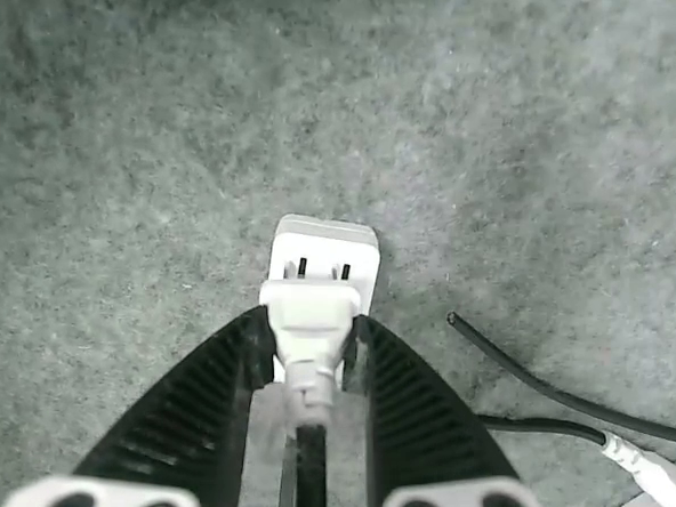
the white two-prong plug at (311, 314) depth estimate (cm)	12.7
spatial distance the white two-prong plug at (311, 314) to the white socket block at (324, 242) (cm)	2.0
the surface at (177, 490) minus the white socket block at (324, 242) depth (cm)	-6.1
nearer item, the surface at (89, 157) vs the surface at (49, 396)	surface at (89, 157)
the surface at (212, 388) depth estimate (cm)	9.9
